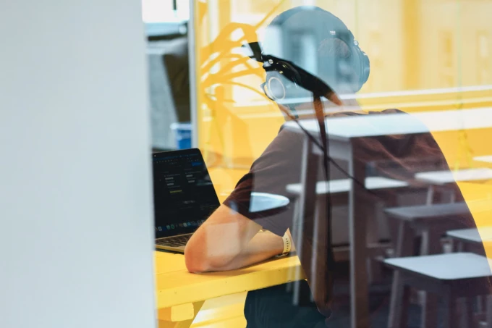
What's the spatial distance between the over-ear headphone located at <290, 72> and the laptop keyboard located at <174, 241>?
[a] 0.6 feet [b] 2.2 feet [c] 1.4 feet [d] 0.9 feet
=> [c]
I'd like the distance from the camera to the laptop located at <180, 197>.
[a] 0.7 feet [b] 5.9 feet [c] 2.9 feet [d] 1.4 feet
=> [b]
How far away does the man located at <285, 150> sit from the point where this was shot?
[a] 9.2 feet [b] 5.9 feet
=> [b]
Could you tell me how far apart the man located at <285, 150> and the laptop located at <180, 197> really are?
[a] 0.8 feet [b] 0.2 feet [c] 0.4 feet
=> [a]
